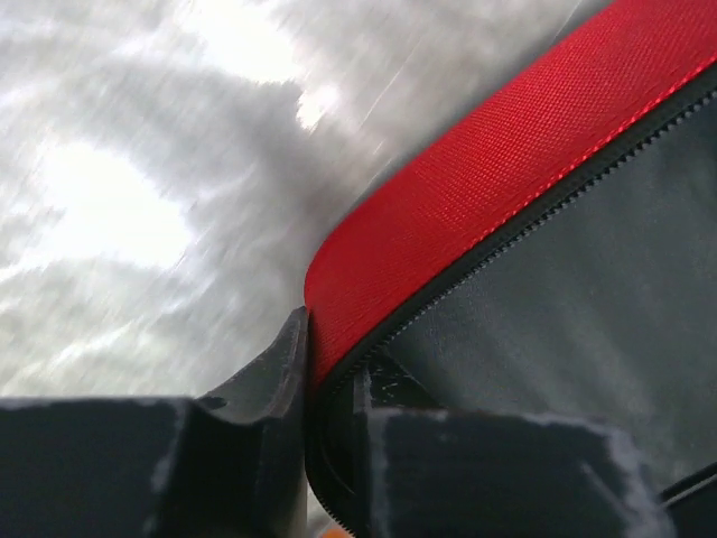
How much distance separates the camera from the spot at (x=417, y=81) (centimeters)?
About 16.6 centimeters

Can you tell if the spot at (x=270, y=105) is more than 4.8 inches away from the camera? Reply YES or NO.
YES

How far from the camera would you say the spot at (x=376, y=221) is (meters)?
About 0.143 meters

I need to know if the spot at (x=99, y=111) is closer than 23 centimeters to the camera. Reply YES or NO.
YES

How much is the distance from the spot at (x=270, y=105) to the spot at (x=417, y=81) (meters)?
About 0.056 meters

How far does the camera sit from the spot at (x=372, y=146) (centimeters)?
About 17.1 centimeters

